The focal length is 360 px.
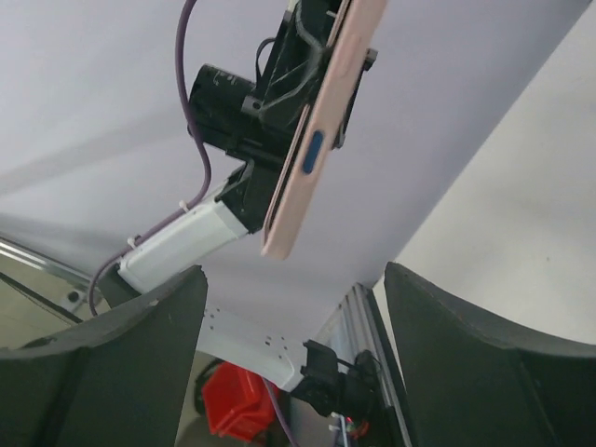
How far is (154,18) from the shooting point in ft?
2.053

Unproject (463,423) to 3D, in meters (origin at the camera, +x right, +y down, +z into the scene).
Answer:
(0.036, 0.043, 0.079)

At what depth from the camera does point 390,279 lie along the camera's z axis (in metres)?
0.141

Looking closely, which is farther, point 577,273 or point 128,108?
point 128,108

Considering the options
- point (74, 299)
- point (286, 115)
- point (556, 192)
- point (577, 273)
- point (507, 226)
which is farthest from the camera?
point (74, 299)

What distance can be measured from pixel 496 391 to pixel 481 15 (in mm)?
762

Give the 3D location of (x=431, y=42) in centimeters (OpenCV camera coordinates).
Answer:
(24.2, -34.0, 65.7)

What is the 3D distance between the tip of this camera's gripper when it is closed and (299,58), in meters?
0.175

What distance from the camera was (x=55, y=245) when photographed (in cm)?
82.4

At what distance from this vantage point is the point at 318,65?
0.190m

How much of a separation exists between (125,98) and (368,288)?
26.00 inches

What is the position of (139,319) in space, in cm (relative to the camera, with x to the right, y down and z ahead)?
(-3.9, 2.2, 8.9)

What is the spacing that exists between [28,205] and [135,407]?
0.890 m

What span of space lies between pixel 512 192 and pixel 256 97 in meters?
0.427

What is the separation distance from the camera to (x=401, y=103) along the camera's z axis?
0.703 metres

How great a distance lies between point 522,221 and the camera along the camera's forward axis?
486 mm

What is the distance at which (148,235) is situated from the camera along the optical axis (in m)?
0.437

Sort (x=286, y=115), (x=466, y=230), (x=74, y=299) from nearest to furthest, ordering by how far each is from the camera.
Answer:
(x=286, y=115), (x=466, y=230), (x=74, y=299)

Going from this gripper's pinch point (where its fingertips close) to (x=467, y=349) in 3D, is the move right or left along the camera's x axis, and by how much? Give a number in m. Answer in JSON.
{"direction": "right", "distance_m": 0.037}

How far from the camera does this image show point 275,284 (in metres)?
0.879

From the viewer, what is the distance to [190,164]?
742 mm

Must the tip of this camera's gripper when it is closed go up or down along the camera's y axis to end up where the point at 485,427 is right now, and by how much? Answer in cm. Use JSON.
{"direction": "down", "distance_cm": 2.2}

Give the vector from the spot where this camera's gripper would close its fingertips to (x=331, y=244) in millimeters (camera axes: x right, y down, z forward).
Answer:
(75, 19, 685)

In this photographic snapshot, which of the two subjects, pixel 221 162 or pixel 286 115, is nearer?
pixel 286 115

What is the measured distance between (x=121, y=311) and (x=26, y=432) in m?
0.040

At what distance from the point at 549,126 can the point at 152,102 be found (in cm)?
67.1

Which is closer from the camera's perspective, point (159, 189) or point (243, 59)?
point (243, 59)
